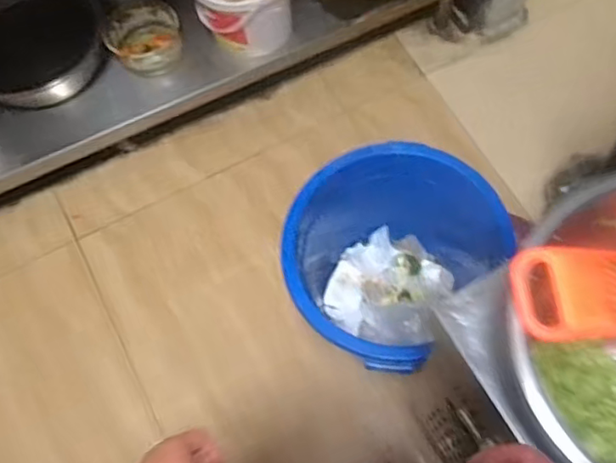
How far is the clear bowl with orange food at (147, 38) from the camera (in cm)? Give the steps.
Edges: (102, 38), (182, 38)
Actual span ~ 21.2 cm
Apparent span = 182 - 102 = 80 px
Focal length ~ 590 px
Distance = focal length * actual span / apparent span = 590 * 21.2 / 80 = 156.3 cm
